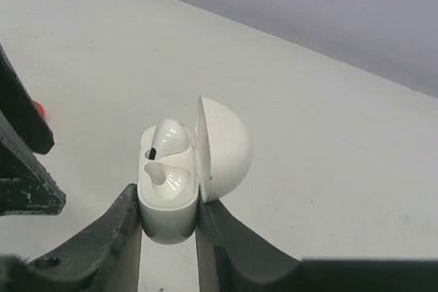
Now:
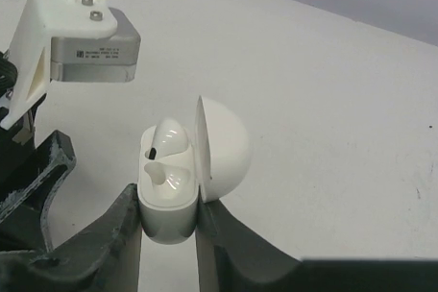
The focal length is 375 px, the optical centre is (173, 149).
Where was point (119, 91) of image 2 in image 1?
hidden
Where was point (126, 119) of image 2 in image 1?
hidden
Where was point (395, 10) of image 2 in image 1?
out of view
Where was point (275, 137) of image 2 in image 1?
[324, 203]
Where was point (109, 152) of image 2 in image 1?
hidden
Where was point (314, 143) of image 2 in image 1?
[364, 213]
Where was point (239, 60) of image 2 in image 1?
[293, 122]
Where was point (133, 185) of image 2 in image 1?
on the gripper
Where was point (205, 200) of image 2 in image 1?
on the gripper
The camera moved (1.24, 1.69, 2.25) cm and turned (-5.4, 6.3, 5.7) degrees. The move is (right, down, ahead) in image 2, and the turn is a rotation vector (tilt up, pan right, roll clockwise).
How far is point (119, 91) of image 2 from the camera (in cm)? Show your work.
Match in image 1: hidden, so can't triangulate
Depth: about 40.0 cm
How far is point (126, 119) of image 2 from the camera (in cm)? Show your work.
Match in image 1: hidden, so can't triangulate
Depth: about 37.3 cm
